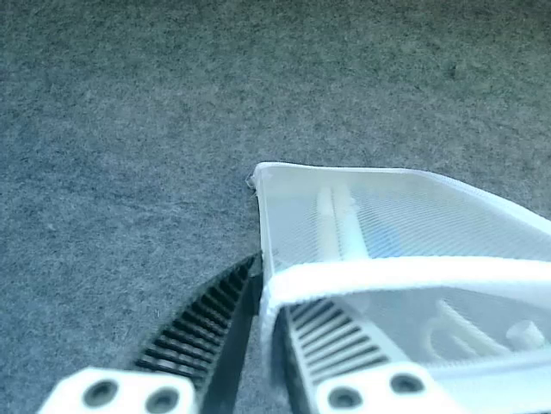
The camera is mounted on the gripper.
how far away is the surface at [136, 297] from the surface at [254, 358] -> They're about 92 mm apart.
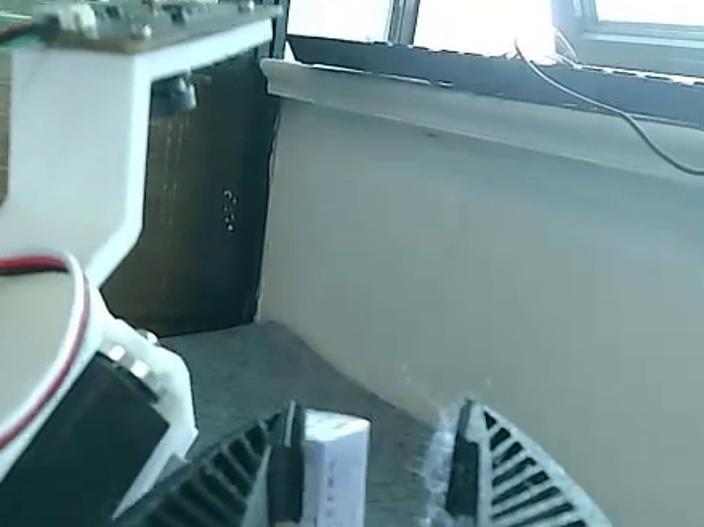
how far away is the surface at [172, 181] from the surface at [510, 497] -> They're about 672 mm apart.
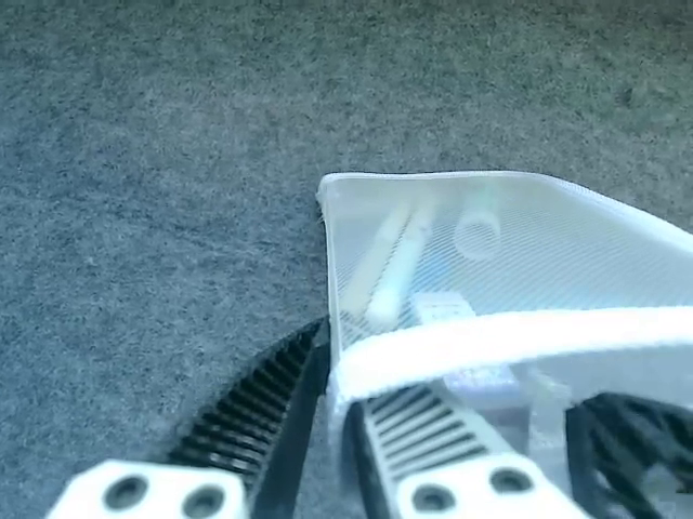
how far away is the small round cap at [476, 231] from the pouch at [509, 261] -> They're about 24 mm apart.
